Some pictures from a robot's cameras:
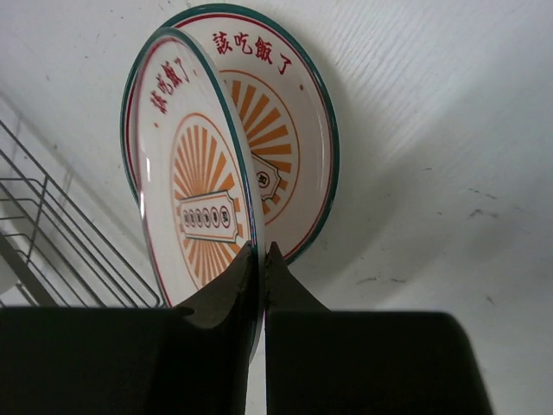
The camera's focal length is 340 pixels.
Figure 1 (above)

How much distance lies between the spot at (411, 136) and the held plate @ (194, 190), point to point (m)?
0.13
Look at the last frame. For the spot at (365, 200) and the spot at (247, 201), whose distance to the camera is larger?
spot at (365, 200)
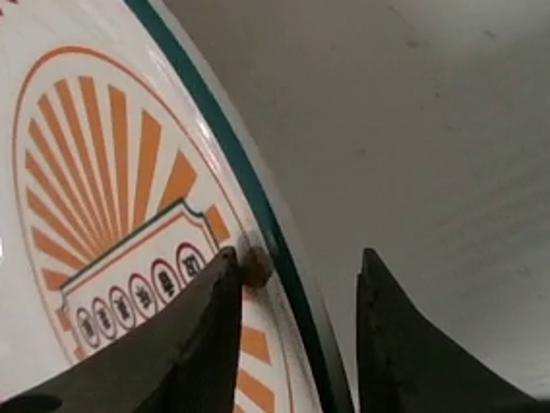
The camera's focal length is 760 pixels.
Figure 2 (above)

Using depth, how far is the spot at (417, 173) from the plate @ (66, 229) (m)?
0.10
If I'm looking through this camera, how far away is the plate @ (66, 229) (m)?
0.21
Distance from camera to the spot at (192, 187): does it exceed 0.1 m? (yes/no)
Yes.
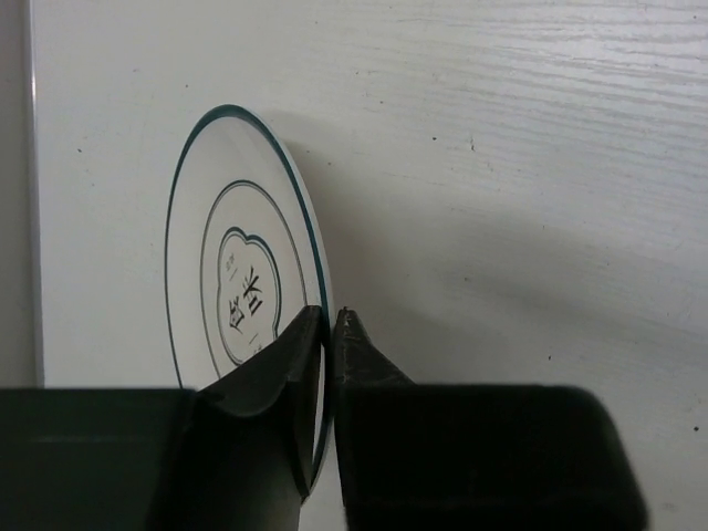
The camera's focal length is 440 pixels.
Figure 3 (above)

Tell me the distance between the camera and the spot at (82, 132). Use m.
0.27
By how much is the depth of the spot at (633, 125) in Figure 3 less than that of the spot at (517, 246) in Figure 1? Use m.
0.04
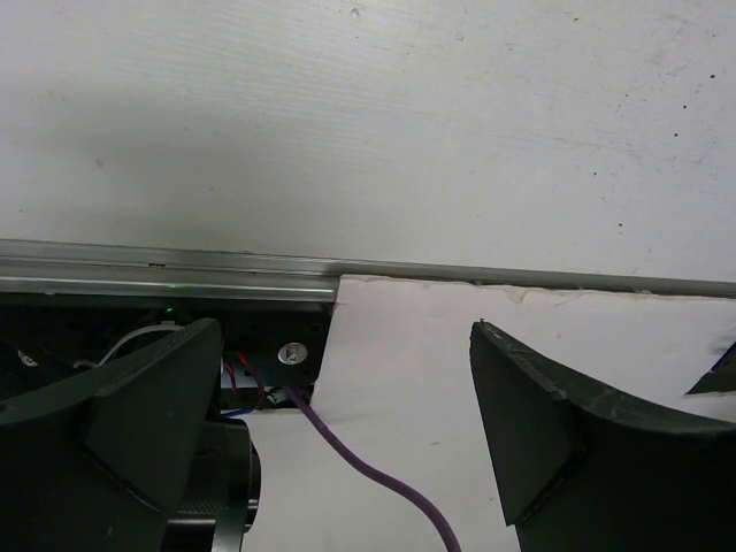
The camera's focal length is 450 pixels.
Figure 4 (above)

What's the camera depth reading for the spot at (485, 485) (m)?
0.49
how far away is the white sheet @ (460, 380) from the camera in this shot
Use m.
0.37
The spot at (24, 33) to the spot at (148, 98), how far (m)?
0.05
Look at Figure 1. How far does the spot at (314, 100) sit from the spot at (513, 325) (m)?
0.18
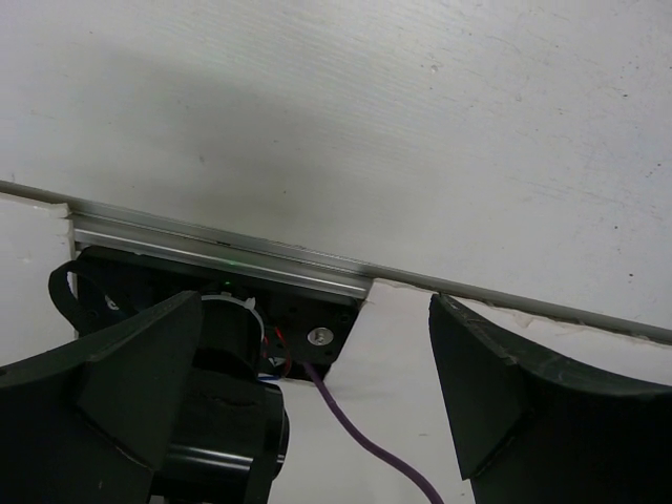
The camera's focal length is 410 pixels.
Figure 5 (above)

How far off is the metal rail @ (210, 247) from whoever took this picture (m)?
0.28
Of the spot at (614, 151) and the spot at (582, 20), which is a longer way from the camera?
spot at (614, 151)
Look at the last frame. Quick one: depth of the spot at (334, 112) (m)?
0.23
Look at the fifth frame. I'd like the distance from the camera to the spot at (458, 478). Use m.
0.48
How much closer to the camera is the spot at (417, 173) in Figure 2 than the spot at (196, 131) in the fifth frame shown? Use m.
0.07
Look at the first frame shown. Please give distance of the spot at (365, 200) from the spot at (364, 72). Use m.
0.08
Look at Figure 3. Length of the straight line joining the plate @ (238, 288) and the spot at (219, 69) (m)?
0.12
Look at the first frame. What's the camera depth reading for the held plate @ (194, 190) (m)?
0.20
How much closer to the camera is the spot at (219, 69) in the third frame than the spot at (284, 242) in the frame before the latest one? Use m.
0.05
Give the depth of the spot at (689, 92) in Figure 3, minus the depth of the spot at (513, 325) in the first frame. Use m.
-0.06
